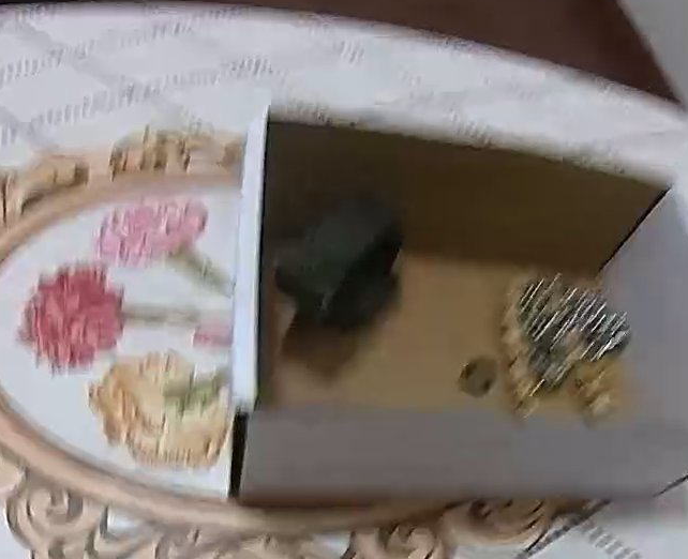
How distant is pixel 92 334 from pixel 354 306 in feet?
0.337

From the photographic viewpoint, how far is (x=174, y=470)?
21.6cm

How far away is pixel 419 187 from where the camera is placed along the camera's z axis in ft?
0.853

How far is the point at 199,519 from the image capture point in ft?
0.677

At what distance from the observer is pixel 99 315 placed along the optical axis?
246mm

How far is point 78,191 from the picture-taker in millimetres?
282

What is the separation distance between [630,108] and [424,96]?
0.160 m

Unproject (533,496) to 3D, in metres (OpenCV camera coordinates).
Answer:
(0.072, 0.081, 0.232)

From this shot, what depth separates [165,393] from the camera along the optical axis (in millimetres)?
232

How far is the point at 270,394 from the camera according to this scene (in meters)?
0.238

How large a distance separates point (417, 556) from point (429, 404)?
0.060 meters

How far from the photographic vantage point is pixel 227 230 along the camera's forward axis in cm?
28.2

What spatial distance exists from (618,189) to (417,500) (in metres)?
0.155

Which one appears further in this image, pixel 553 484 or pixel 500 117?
pixel 500 117

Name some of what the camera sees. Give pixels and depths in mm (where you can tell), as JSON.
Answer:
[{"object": "small ring", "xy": [478, 378]}, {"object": "black watch", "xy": [339, 257], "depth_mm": 213}, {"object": "open cardboard box", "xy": [478, 450], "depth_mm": 187}]

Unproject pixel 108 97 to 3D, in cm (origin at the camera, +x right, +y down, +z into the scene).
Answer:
(-12.2, -10.0, 32.2)

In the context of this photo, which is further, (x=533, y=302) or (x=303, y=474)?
(x=533, y=302)

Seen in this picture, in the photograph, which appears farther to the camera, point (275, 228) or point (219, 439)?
point (275, 228)
